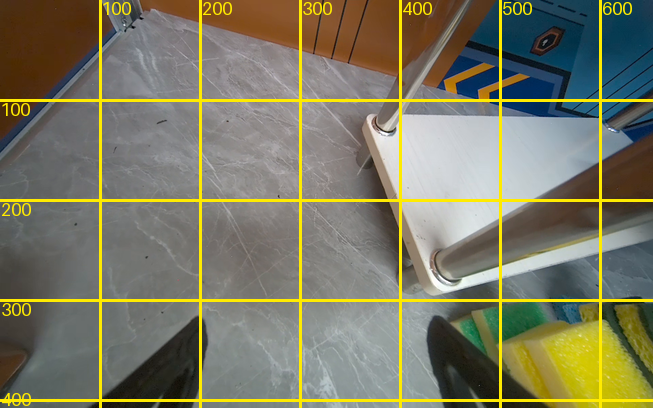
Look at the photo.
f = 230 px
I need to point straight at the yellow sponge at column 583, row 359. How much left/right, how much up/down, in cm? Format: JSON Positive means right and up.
{"right_cm": 19.8, "up_cm": -8.6}
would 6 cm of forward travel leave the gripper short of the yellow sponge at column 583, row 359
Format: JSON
{"answer": false}
